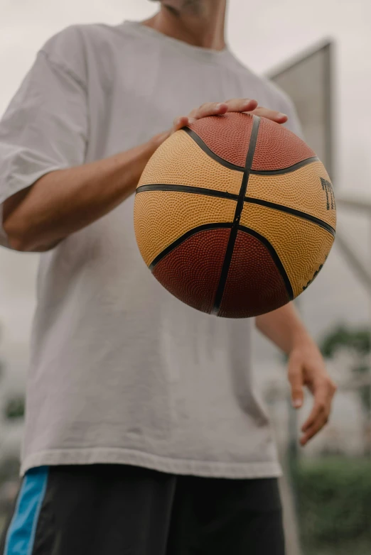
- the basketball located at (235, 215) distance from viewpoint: 106.2 centimetres
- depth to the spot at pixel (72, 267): 126.2 centimetres
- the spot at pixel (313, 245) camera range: 110.8 centimetres
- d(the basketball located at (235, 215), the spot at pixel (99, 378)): 30.1 centimetres
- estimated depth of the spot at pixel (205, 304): 112.1 centimetres
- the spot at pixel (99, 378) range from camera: 120.6 centimetres
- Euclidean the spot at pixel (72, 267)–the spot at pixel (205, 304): 23.2 centimetres
